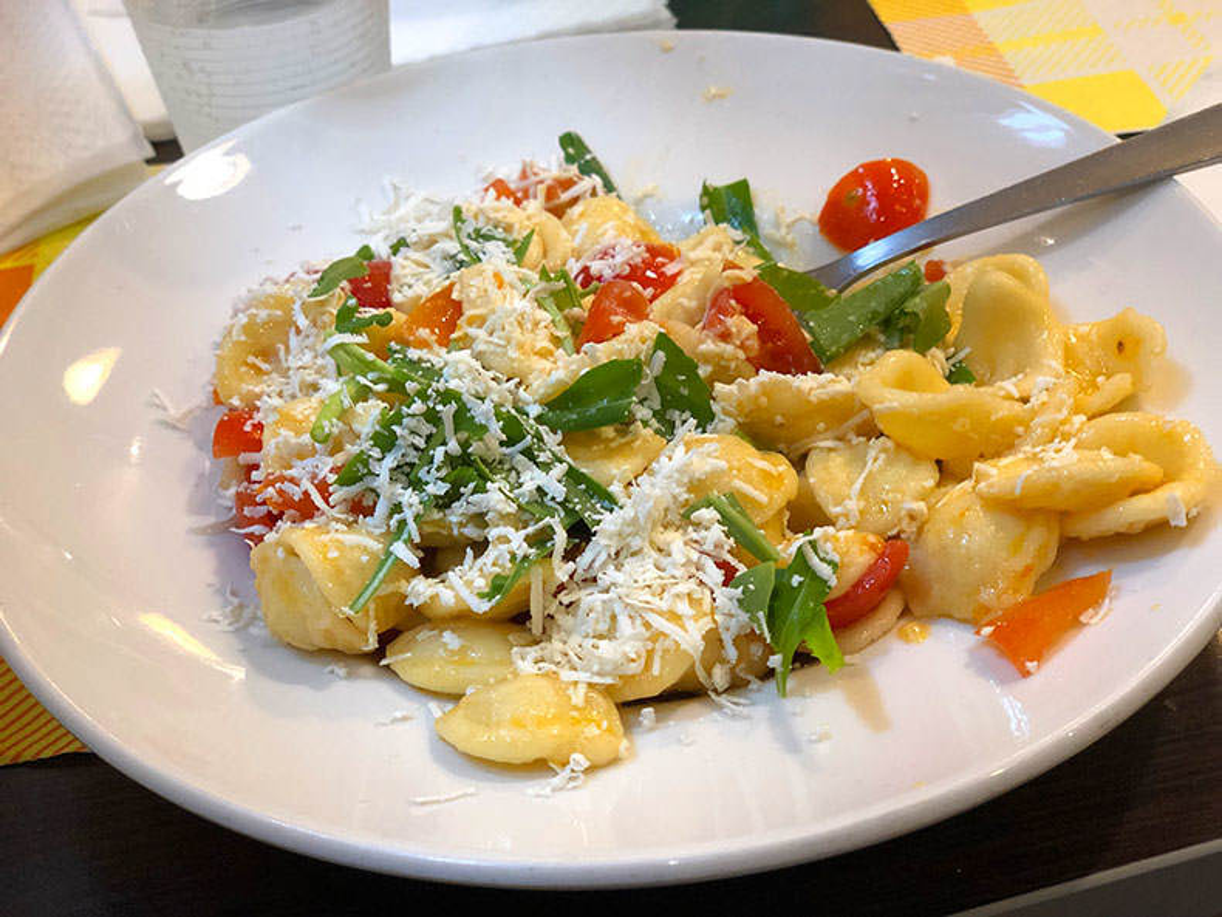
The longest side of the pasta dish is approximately 203 millimeters.
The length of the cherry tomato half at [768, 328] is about 28 millimeters.
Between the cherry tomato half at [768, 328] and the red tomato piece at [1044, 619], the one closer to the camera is the red tomato piece.
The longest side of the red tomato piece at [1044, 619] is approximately 25 millimeters.
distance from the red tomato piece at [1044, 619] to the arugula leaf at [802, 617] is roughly 44 millimeters
